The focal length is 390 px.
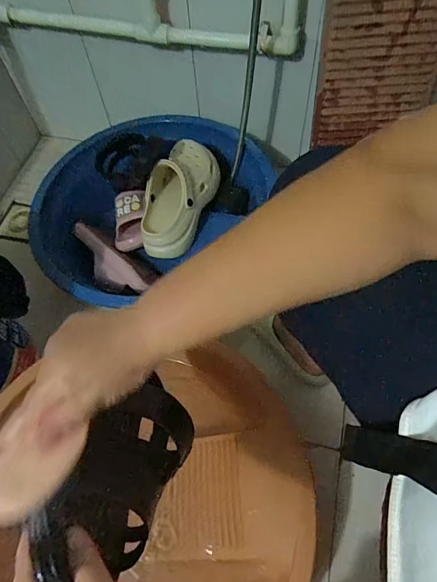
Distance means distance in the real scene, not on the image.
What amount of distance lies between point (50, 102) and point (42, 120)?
6.2 cm

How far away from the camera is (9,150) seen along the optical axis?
1040 millimetres

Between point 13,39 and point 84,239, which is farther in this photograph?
point 13,39

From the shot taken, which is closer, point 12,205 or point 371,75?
point 371,75

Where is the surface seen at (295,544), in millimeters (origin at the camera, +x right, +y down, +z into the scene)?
(95, 314, 486)

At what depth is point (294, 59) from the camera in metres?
0.774

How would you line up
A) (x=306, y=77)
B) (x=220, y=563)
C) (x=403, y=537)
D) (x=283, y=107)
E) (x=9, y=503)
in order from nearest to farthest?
(x=9, y=503)
(x=403, y=537)
(x=220, y=563)
(x=306, y=77)
(x=283, y=107)

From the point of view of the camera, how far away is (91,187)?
0.837m

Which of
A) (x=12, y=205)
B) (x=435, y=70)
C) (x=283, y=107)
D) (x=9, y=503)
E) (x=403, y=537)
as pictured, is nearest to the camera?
(x=9, y=503)

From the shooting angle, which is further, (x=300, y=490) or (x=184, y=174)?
(x=184, y=174)

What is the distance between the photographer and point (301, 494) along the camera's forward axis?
0.509m

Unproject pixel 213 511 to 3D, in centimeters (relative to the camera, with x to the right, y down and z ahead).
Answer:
(-0.7, 30.5, 54.4)

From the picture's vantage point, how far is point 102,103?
103.8 cm

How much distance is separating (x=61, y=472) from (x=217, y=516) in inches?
14.13

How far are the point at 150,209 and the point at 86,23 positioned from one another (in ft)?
1.512

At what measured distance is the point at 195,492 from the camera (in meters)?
0.564

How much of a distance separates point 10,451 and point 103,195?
67.8 centimetres

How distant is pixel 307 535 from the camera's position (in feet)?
1.595

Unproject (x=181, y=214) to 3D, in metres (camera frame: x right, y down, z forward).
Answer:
(-0.070, -0.146, 0.748)

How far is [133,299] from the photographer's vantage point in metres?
0.668

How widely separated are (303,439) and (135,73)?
88.3 cm

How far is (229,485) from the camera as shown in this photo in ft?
1.805

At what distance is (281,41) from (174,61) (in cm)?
25.7
